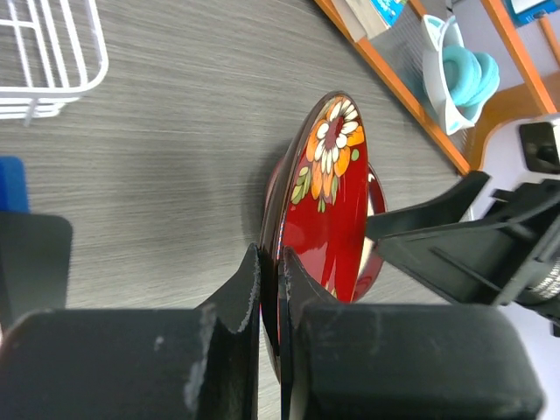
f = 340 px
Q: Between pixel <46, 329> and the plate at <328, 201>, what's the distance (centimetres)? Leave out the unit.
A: 18.4
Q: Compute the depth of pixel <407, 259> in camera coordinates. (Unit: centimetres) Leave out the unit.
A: 22.7
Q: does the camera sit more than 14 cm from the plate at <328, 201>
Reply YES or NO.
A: YES
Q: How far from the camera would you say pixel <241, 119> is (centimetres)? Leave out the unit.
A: 35.9
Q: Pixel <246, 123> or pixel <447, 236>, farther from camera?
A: pixel <246, 123>
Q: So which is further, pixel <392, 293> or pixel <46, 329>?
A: pixel <392, 293>
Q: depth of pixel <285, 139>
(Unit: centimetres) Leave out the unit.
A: 39.2
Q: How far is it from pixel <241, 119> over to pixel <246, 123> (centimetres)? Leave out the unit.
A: 0.6
